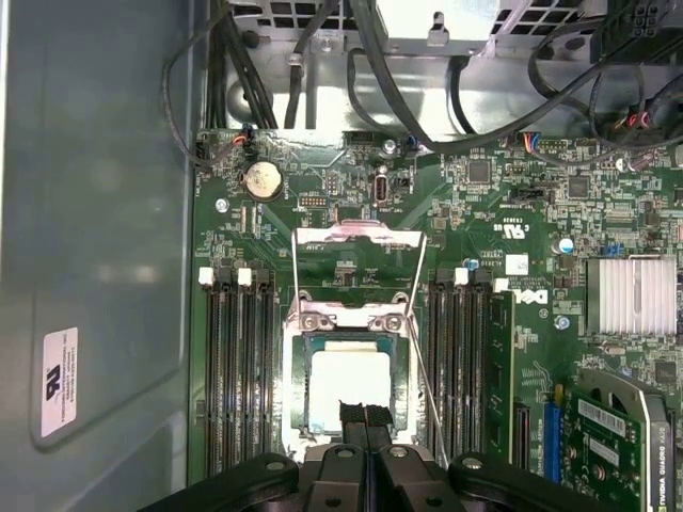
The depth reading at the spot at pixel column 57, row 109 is twelve centimetres.
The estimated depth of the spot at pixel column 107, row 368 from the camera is sixteen centimetres.
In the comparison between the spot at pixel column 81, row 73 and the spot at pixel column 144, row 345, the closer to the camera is the spot at pixel column 81, row 73.
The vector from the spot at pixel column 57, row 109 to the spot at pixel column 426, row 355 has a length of twenty centimetres.
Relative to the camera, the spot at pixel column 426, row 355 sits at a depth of twenty-four centimetres.
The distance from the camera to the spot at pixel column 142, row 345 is nineteen centimetres.
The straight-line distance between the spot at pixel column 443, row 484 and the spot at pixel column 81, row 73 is sixteen centimetres.
